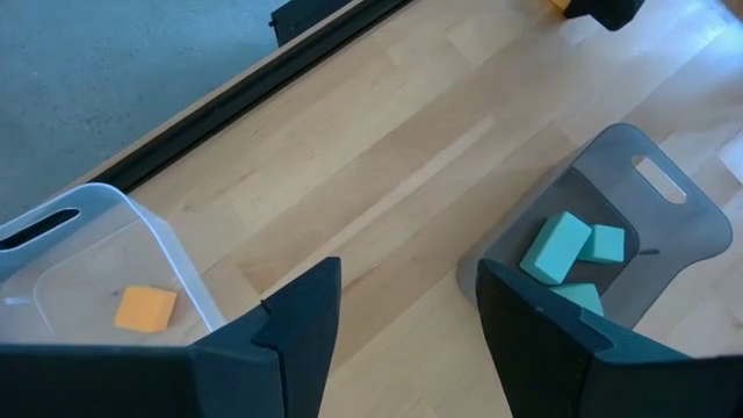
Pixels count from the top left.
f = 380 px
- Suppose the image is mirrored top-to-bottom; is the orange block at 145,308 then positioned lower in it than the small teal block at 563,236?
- No.
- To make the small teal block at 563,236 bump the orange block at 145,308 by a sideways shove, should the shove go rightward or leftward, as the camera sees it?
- Leftward.
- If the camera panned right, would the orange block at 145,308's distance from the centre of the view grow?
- Yes.
